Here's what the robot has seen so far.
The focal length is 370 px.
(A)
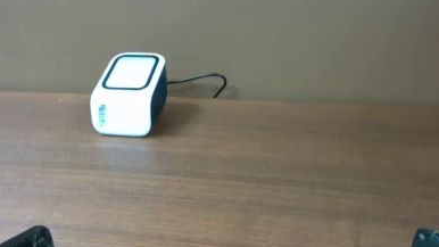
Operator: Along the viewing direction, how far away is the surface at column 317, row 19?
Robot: Roughly 556 mm from the viewpoint.
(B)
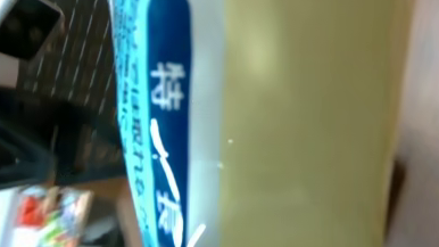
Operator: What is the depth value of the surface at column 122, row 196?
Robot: Roughly 866 mm from the viewpoint.
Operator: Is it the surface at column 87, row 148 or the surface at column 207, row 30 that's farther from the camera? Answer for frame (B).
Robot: Looks like the surface at column 87, row 148.
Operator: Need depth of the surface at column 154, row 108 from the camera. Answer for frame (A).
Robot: The depth is 527 mm.
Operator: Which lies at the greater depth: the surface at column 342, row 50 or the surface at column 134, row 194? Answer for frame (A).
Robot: Probably the surface at column 342, row 50.
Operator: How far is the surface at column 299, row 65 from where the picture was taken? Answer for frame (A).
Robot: That's 595 mm.
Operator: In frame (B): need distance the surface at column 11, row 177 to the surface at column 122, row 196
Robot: The distance is about 729 mm.
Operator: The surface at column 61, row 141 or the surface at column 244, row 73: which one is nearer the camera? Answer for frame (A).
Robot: The surface at column 61, row 141 is closer to the camera.
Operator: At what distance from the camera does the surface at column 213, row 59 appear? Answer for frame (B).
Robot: I'd say 74 mm.
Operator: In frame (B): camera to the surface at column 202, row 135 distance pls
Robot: I'd say 76 mm.
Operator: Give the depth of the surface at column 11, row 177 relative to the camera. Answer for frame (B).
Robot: About 163 mm.
